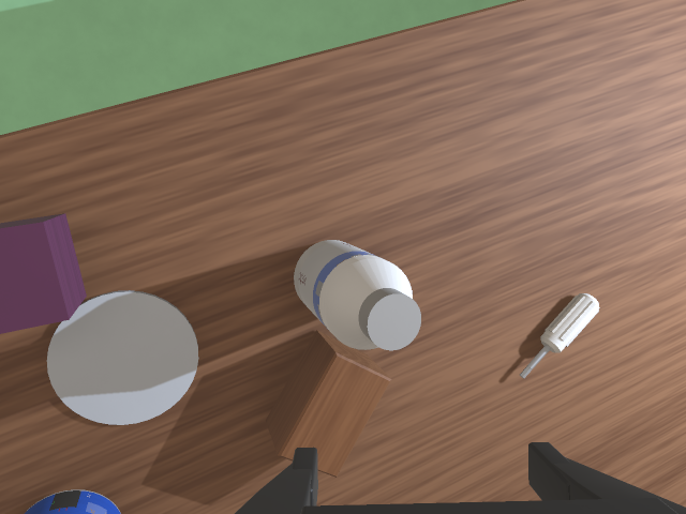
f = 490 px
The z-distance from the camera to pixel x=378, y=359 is 38.2 centimeters.
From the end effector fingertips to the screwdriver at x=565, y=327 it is 29.5 centimeters.
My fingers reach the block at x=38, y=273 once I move 18.2 centimeters left, 5.9 centimeters up and 9.2 centimeters forward.
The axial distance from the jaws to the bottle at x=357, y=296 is 10.0 centimeters.
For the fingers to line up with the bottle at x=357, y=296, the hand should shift 1.8 centimeters left.
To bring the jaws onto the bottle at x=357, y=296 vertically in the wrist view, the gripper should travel 4.7 centimeters up.
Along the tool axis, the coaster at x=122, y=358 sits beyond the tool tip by 15.7 centimeters.
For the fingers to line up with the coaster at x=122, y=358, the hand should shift 16.8 centimeters left.
